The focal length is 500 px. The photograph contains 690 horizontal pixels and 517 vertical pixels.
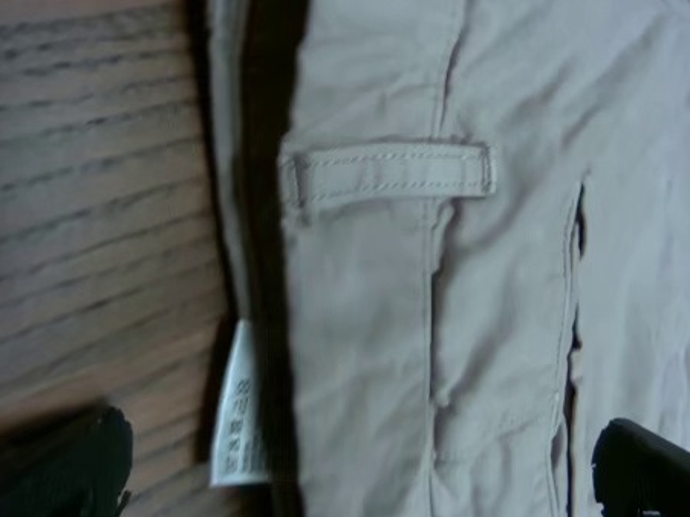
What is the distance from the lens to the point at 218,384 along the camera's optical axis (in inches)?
4.50

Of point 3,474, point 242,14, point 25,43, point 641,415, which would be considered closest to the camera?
point 3,474

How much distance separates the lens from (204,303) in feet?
0.36

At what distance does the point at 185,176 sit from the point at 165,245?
15mm

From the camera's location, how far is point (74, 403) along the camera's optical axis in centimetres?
9.5

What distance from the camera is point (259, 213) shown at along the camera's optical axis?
0.374ft

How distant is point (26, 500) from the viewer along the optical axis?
0.07 meters

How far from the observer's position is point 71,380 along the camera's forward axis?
0.10 m

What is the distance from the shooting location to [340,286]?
106 mm

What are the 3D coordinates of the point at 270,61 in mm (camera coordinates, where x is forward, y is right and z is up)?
(110, -16, 43)

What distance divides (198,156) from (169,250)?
0.069 ft

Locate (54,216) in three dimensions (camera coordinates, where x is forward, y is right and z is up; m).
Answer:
(0.092, -0.053, 0.008)

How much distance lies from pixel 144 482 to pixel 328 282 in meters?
0.06

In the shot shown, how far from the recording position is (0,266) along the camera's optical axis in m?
0.09

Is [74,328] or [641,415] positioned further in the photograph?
[641,415]

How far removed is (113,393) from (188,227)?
0.121 ft

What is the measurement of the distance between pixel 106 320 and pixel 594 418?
0.604 feet

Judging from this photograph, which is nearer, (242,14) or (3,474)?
(3,474)

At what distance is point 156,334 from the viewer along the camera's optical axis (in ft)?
0.34

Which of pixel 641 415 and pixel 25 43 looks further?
pixel 641 415

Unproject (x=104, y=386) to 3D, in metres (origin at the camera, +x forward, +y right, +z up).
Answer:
(0.099, -0.047, -0.025)

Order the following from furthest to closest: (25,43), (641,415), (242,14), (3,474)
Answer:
(641,415) > (242,14) > (25,43) > (3,474)
